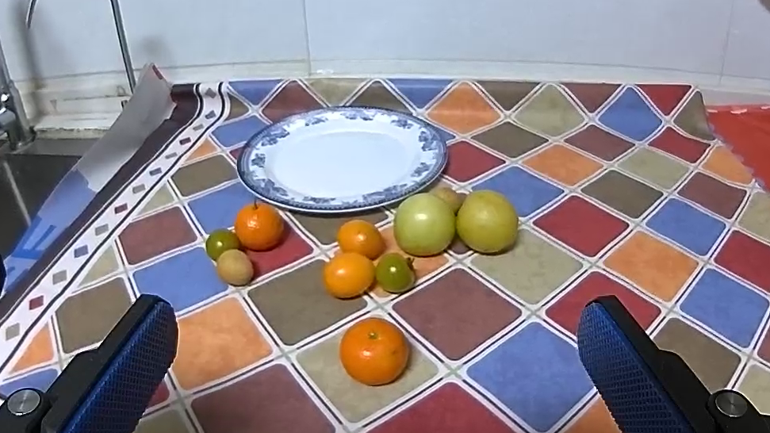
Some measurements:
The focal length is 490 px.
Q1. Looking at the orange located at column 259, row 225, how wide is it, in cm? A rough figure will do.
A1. Something like 4 cm.

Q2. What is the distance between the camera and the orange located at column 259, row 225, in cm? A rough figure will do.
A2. That's 38 cm.

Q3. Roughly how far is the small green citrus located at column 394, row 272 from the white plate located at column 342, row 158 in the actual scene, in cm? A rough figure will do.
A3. Just about 21 cm.

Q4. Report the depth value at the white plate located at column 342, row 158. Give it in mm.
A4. It's 522 mm away.

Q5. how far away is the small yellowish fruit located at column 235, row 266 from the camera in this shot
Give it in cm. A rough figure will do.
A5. Roughly 35 cm.

